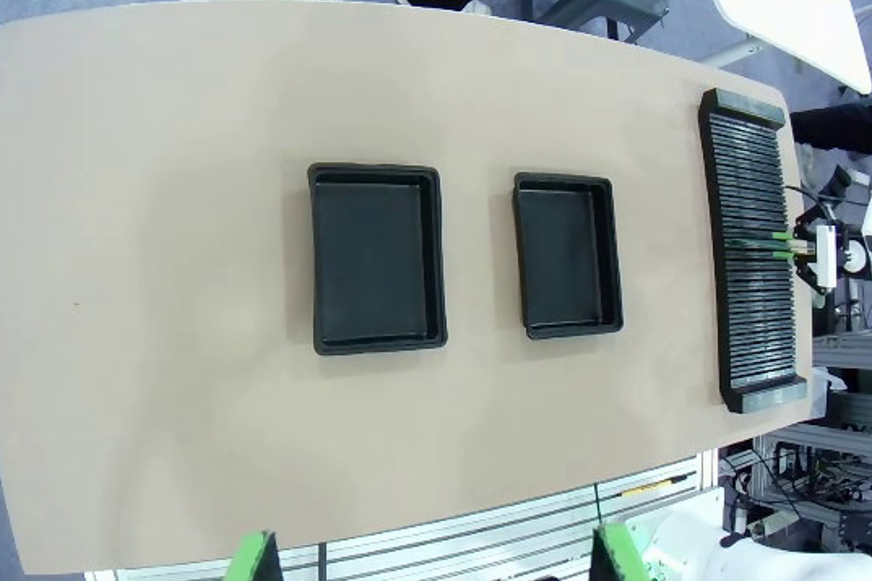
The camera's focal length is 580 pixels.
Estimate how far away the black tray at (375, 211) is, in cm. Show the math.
True size ≈ 13.0 cm
Opposite edges: (316, 259), (441, 256)
Size in the image = √((441 - 316)² + (259 - 256)²) = 125 px
Depth = focal length × true size / size in the image = 580 × 13.0 / 125 = 60.3 cm
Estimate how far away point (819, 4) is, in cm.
92.4
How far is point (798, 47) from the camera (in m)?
0.876
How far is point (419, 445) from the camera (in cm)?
63.6
